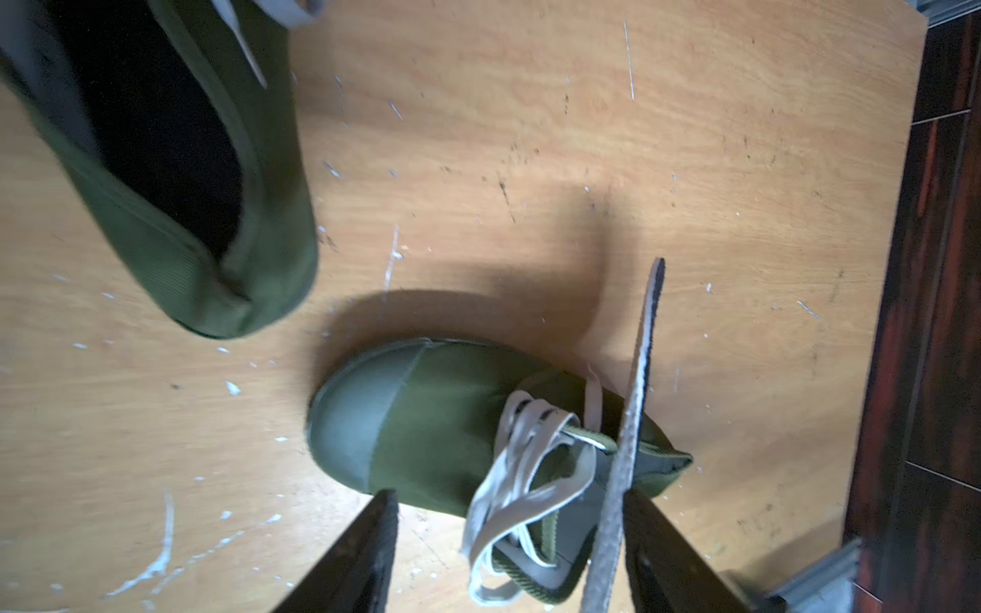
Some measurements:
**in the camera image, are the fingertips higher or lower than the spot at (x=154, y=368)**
lower

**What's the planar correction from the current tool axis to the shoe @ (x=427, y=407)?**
left 4.1 cm / down 4.5 cm

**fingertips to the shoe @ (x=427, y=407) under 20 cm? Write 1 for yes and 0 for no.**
1

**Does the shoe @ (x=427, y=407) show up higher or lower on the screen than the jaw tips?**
higher

